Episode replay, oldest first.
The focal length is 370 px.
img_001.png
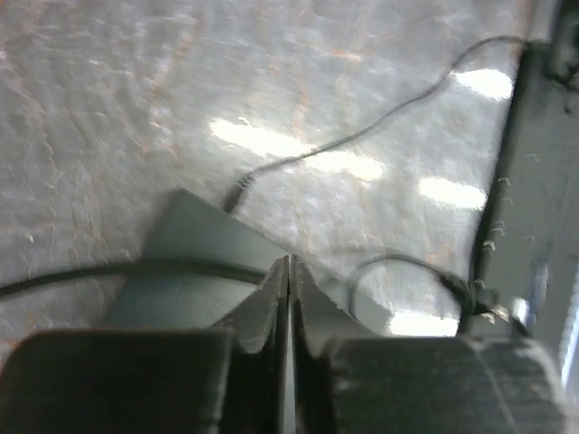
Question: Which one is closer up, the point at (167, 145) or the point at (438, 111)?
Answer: The point at (167, 145).

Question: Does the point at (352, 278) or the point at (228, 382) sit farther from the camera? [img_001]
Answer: The point at (352, 278).

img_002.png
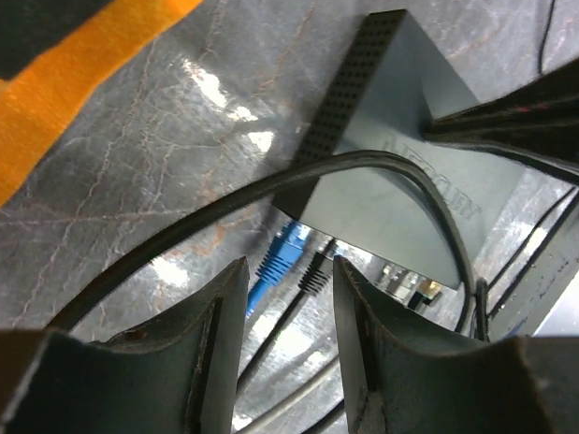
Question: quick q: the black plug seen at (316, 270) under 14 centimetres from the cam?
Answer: No.

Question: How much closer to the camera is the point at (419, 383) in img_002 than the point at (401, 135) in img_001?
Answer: 21.3 centimetres.

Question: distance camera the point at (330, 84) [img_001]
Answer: 24.2 centimetres.

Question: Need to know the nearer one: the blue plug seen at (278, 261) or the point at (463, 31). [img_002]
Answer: The blue plug seen at (278, 261).

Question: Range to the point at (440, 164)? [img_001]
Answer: 27.5 centimetres.

